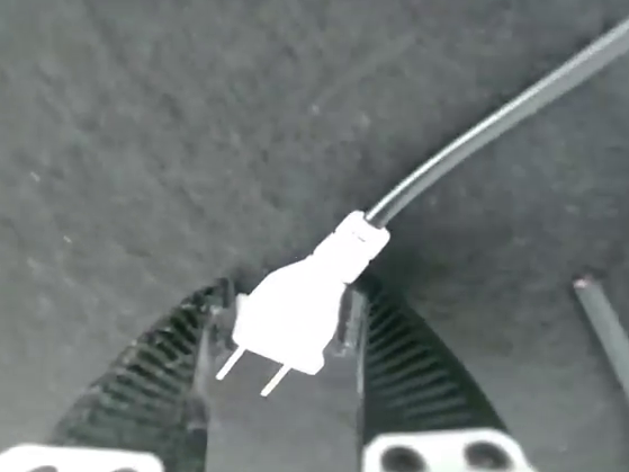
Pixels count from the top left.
depth to the white two-prong plug seen at 296,312 ... 4.7 inches
depth reading for the point at 302,334 ... 4.7 inches
viewer distance to the point at 581,81 ... 3.5 inches
point-to-point distance the point at 37,353–the white two-prong plug seen at 296,312 ... 3.6 inches
estimated 3D distance, the point at 219,208 to the point at 302,334 ... 1.4 inches
closer to camera (the point at 37,353 vs the point at 458,9) ... the point at 458,9
estimated depth of the point at 506,404 ... 5.7 inches
